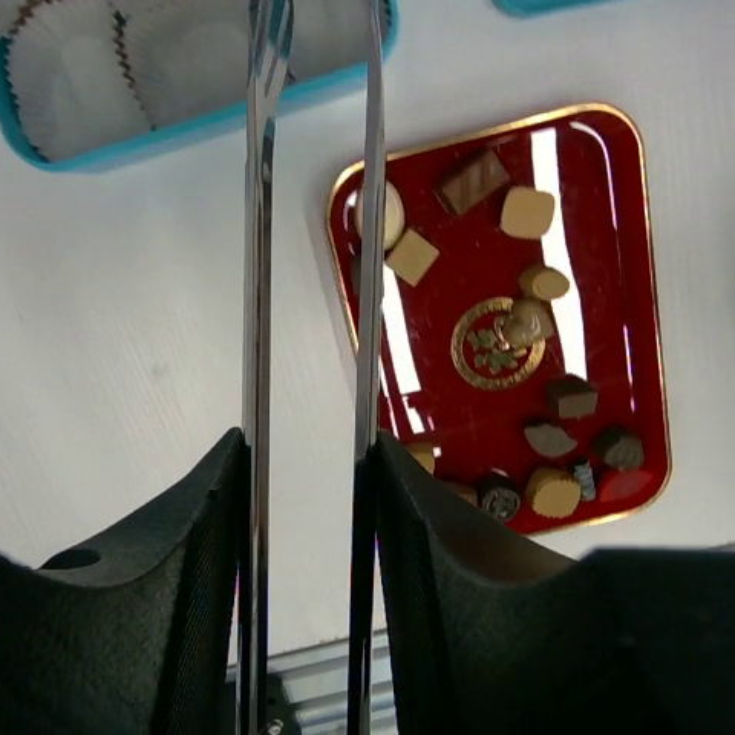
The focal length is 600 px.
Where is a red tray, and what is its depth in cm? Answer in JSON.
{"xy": [581, 153], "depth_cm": 32.0}
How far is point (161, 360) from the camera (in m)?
0.357
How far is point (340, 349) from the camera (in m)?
0.355
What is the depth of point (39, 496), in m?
0.384
